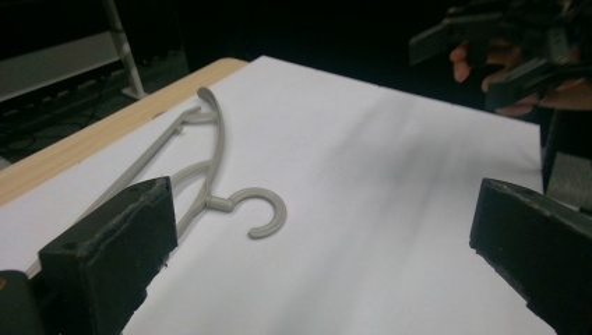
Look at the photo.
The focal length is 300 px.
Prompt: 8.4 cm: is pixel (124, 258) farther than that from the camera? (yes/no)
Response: No

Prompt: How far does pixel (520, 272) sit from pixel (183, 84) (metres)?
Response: About 0.590 m

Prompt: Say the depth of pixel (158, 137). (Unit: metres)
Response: About 0.392 m

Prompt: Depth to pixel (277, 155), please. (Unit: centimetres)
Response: About 38.5 cm

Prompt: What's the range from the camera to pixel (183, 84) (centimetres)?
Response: About 56.9 cm

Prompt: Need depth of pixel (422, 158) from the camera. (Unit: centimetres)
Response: About 39.1 cm

